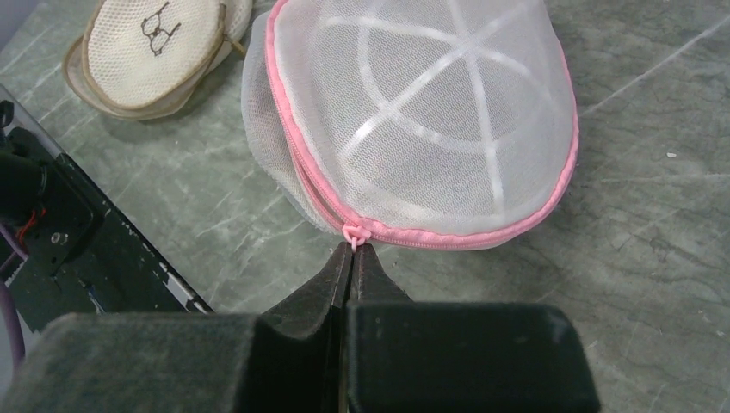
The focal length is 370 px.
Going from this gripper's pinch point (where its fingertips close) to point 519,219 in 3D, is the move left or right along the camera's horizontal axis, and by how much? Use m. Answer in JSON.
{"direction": "right", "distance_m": 0.067}

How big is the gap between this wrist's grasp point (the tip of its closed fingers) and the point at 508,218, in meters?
0.063

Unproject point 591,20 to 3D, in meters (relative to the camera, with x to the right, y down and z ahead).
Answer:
(0.147, -0.124, 0.247)

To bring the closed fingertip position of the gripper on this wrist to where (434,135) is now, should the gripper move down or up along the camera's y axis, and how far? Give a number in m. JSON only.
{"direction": "up", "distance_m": 0.046}

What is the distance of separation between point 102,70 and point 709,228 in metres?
0.492

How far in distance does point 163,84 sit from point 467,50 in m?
0.286

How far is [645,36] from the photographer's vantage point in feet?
0.765

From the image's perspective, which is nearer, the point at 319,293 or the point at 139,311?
the point at 319,293

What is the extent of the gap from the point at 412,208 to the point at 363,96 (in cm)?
4.9

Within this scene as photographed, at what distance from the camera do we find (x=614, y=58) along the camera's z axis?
23.6 centimetres

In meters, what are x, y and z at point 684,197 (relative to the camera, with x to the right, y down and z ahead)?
(0.172, -0.004, 0.202)

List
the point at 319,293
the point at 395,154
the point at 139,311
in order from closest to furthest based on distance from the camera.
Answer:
the point at 319,293
the point at 395,154
the point at 139,311

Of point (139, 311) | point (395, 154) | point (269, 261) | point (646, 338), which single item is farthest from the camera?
point (139, 311)

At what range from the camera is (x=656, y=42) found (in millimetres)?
230

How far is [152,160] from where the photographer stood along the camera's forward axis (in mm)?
344

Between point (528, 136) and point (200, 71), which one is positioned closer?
point (528, 136)

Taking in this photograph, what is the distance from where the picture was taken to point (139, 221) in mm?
329

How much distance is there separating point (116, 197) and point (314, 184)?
0.298 metres

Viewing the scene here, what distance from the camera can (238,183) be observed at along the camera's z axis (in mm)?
304

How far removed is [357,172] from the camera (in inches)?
5.64

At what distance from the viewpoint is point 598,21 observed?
0.245 metres

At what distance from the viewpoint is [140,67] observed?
1.136 feet

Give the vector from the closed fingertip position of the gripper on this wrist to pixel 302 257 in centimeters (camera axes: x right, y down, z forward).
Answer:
(-4.4, 1.9, 11.7)

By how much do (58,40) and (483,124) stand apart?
1.826 ft

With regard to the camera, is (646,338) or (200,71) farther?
(200,71)

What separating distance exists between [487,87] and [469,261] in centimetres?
11.4

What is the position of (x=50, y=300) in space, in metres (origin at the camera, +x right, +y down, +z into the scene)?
(-0.287, 0.085, 0.330)
